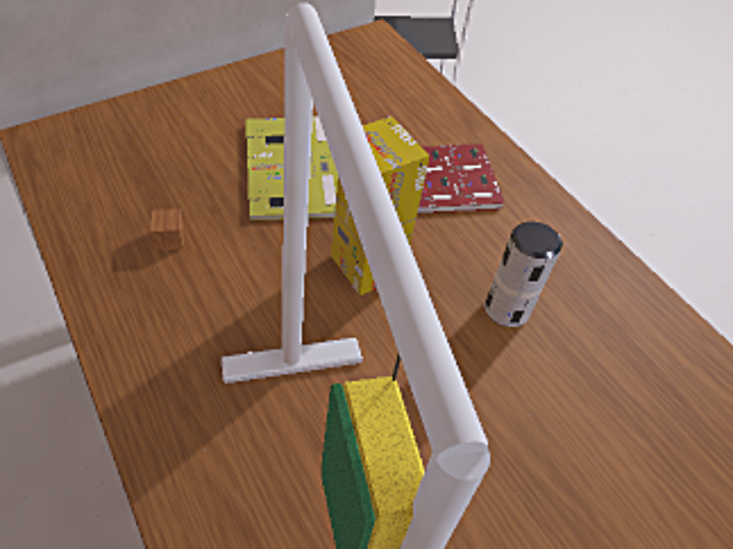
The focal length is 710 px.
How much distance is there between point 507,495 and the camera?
2.460 ft

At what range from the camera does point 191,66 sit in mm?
1196

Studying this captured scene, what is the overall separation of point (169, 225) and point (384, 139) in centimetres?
30.6

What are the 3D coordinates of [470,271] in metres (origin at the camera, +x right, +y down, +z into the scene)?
(0.130, -0.005, 0.935)

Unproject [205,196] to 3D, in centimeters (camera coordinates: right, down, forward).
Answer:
(-22.6, -11.1, 97.6)

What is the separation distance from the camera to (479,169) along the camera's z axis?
1.04 metres

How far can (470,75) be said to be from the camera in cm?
230.9

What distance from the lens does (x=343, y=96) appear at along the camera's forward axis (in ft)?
1.36

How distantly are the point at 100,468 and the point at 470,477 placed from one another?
1.27m

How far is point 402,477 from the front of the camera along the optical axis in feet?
1.13

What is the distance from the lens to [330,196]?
3.224 feet

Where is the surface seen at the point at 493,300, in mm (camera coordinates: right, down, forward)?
(146, 30, 865)

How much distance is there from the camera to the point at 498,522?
73.1cm

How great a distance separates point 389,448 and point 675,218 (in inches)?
71.24

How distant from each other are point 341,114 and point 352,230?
0.44 meters

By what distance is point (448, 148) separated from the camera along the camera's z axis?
1.06 m
